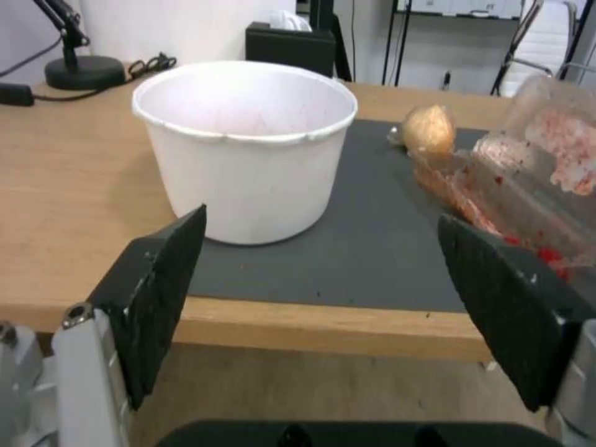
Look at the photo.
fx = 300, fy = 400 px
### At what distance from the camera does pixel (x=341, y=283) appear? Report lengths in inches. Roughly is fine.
about 11 in

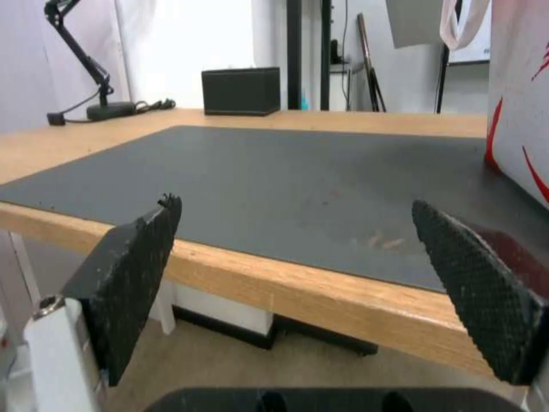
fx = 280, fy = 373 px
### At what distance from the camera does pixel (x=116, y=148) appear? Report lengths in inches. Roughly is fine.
about 22 in

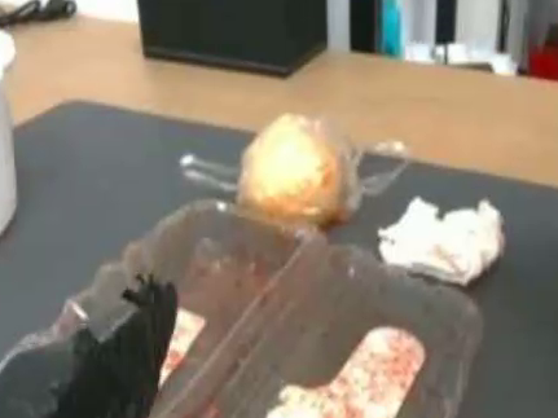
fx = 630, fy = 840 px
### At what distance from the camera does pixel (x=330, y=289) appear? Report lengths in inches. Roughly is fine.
about 16 in

